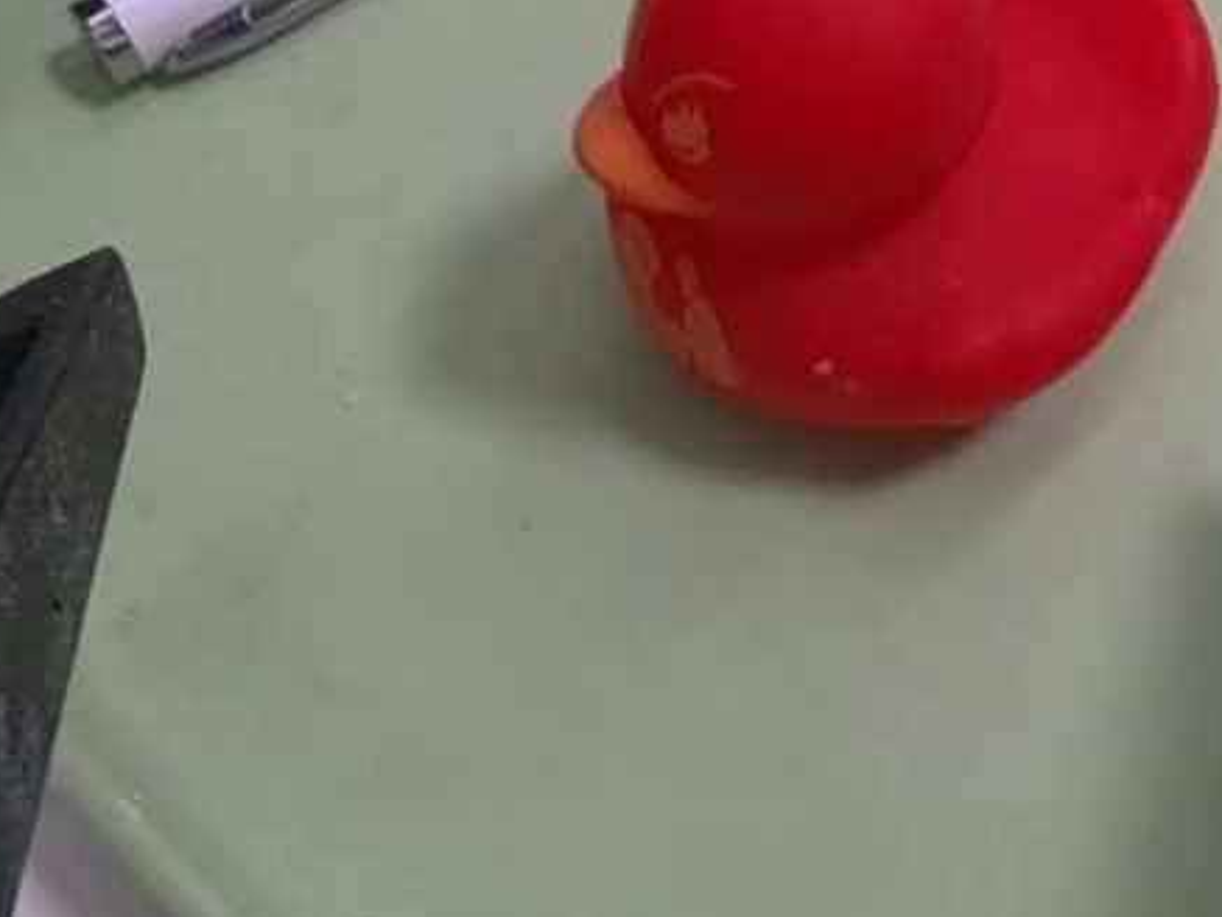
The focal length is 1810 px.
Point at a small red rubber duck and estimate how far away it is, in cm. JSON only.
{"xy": [901, 118], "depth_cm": 12.6}
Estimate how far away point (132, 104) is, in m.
0.172
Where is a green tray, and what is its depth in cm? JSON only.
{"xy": [926, 873], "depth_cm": 13.3}
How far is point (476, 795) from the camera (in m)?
0.137
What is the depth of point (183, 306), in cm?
16.1
